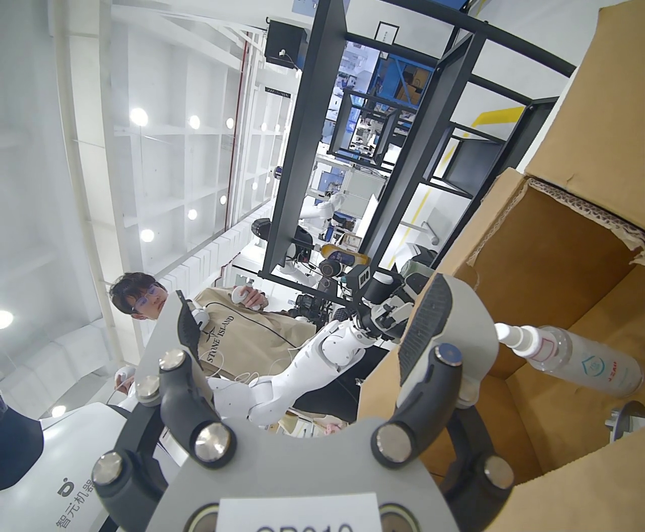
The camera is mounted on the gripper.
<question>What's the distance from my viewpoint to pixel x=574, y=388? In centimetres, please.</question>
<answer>Roughly 23.0 centimetres.</answer>
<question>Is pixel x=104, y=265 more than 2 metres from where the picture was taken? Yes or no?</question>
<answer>Yes</answer>
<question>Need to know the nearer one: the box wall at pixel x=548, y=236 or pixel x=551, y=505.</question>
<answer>The nearer one is pixel x=551, y=505.</answer>
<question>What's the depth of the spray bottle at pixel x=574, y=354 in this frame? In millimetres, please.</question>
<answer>176 millimetres from the camera.</answer>
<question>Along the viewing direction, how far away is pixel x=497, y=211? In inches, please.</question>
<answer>8.7 inches.</answer>
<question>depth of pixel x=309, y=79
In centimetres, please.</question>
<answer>The camera is 55.0 centimetres from pixel x=309, y=79.</answer>
